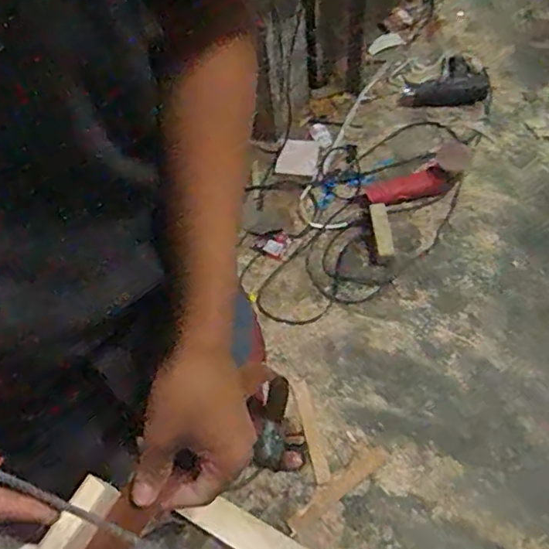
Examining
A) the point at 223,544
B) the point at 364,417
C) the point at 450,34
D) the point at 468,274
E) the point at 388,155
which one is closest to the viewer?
the point at 223,544

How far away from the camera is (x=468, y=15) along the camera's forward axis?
77.66 inches

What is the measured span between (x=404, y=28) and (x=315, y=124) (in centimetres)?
52.7

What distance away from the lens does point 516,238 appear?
153.0 cm

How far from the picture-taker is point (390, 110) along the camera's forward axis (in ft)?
5.82

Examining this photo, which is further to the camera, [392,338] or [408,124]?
[408,124]

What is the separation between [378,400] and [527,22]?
1.51 metres

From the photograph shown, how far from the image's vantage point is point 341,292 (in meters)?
1.48

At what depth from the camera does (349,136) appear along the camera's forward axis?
1737 millimetres

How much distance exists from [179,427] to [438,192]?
1358 mm

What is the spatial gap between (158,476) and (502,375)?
1.13m

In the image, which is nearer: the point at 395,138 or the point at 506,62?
the point at 395,138

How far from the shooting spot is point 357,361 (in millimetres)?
1403

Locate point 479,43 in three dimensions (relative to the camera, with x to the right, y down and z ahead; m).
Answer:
(0.783, -0.883, 2.134)

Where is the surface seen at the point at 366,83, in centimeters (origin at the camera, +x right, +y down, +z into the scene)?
(29.6, -61.2, 179.5)

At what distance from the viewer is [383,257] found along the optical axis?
1.52m

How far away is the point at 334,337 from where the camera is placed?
143.5 centimetres

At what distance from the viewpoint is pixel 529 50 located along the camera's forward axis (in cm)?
197.6

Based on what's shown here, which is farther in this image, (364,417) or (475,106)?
(475,106)

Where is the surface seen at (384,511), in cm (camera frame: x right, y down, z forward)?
(23.3, 49.8, 120.1)

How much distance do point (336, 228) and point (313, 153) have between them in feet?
0.92

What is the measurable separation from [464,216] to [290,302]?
54.3 centimetres

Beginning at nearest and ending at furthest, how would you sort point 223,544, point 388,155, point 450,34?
point 223,544 < point 388,155 < point 450,34
